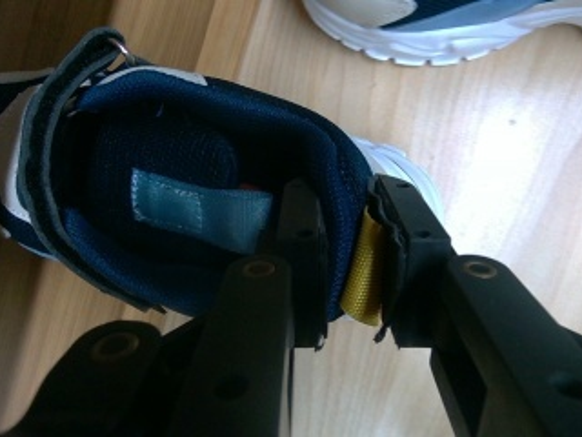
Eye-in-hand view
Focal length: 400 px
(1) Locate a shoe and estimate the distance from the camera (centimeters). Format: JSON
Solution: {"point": [190, 192], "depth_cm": 11}
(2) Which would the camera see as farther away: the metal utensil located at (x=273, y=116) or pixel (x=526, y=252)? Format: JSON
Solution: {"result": null}
